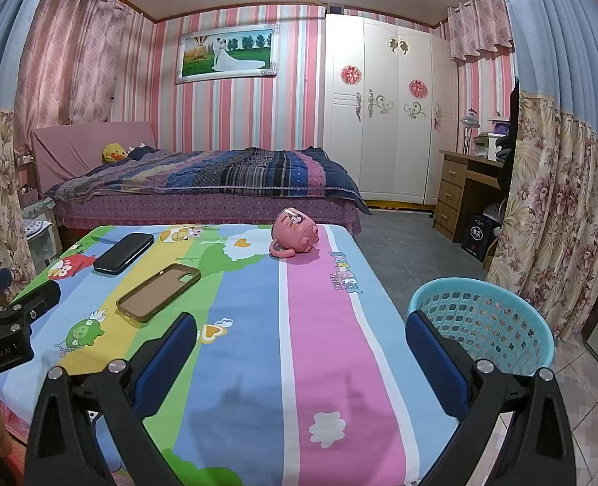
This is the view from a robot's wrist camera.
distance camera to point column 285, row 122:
2.89 meters
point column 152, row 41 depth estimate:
2.26 meters
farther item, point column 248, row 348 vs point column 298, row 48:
point column 298, row 48
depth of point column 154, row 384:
0.07 meters
